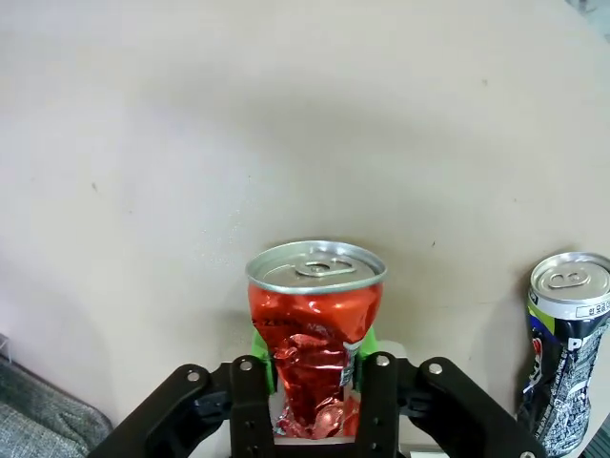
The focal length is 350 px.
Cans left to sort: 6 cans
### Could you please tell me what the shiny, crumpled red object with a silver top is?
It is a crushed drink can.

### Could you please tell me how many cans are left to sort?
6 cans

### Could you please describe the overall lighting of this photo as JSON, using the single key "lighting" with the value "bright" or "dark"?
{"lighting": "bright"}

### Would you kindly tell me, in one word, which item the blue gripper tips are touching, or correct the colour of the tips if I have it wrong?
Green

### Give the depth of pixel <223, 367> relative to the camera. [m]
0.107 metres.

